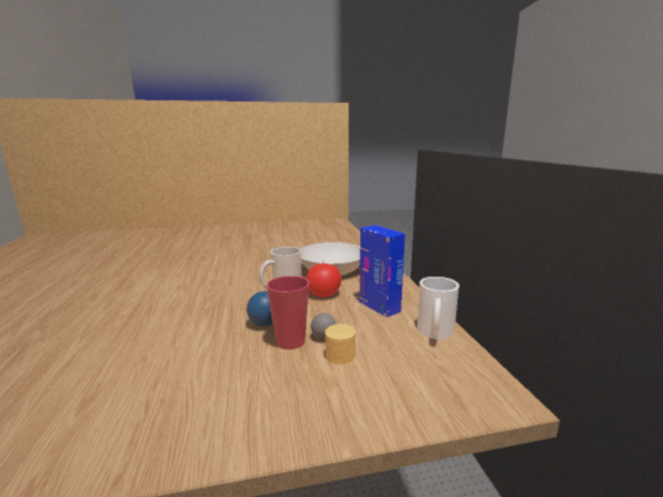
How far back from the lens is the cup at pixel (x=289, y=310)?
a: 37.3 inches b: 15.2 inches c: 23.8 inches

c

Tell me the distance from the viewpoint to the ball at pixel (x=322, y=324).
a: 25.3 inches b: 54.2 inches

a

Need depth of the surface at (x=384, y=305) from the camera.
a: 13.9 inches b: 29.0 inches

b

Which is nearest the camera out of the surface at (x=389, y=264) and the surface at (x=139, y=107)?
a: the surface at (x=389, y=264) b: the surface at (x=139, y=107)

a

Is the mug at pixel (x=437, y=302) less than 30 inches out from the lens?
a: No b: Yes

b

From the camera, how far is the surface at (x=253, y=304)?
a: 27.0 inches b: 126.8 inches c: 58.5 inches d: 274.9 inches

a

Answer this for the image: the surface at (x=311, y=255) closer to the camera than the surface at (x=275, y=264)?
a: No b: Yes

a

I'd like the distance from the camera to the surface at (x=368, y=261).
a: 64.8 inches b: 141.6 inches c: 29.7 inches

c

